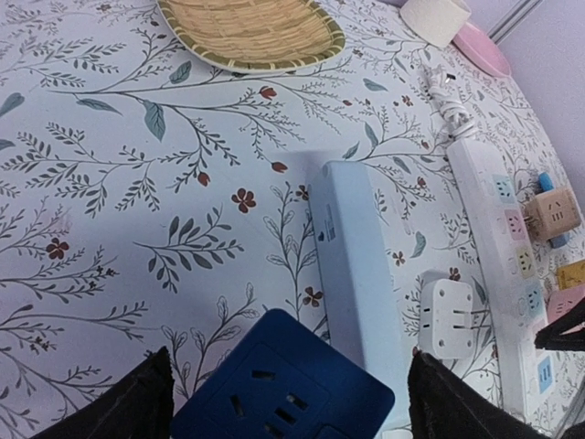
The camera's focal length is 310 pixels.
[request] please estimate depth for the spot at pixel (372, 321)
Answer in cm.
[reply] 16.2 cm
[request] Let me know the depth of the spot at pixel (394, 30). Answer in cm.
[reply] 39.5 cm
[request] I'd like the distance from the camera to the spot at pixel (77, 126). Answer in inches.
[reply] 7.2 in
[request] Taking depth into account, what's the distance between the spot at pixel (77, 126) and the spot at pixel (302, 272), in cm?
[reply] 19.2 cm
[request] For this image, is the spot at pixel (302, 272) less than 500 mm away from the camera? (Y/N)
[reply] Y
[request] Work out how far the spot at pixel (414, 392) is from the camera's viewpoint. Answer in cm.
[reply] 8.6 cm
